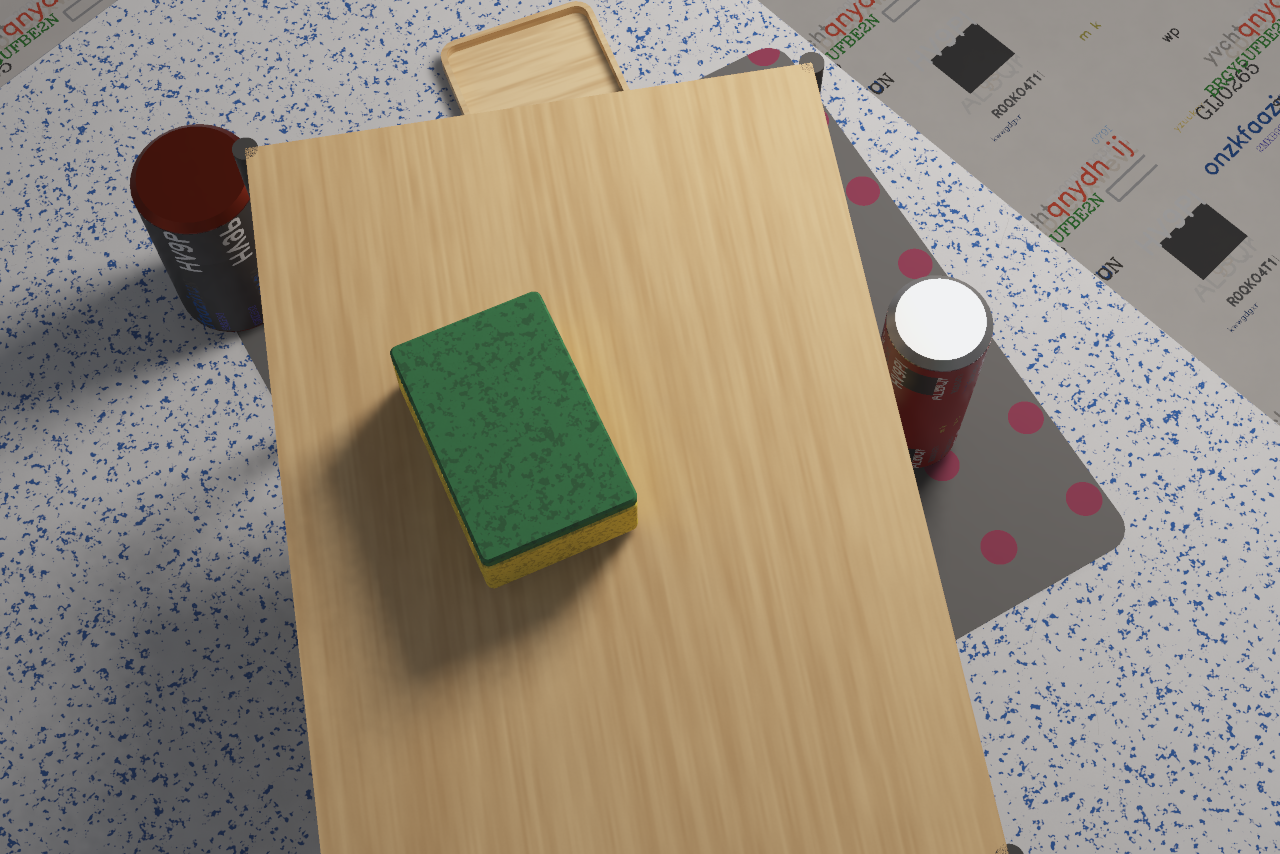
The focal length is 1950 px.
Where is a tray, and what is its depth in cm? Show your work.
Pixel: (532, 61)
Edges: (453, 93), (607, 43)
Size in the image = √((607 - 453)² + (93 - 43)²) = 162 px
Physical size ≈ 10.0 cm
Depth = focal length · physical size / size in the image = 1950 · 10.0 / 162 = 120.4 cm
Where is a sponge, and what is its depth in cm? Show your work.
Pixel: (515, 439)
Edges: (464, 318), (569, 556)
Size in the image = √((569 - 464)² + (556 - 318)²) = 260 px
Physical size ≈ 10.3 cm
Depth = focal length · physical size / size in the image = 1950 · 10.3 / 260 = 77.2 cm
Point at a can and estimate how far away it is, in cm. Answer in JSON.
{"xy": [201, 224], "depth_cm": 100.3}
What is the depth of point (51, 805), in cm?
100.5
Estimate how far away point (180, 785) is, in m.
1.01
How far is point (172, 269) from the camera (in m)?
1.05
